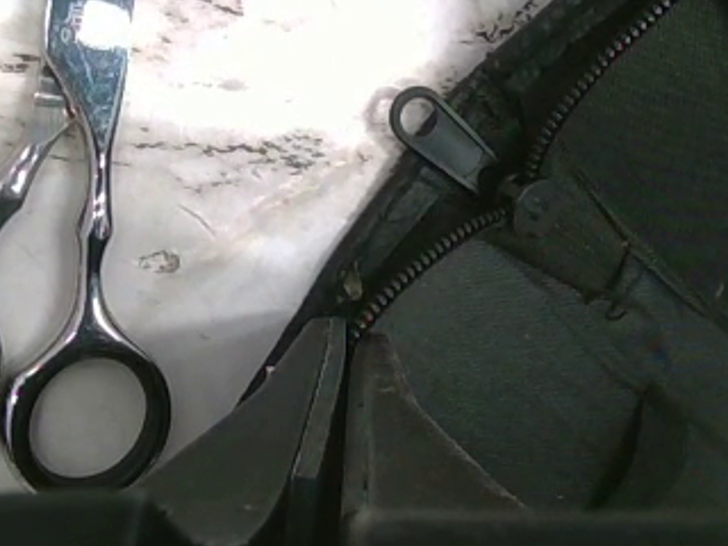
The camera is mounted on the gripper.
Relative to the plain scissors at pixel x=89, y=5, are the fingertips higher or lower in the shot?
lower
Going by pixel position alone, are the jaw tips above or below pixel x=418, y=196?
below
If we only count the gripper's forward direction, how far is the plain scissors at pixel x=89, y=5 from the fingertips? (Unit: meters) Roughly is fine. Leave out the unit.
0.02
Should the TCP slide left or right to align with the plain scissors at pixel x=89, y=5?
left
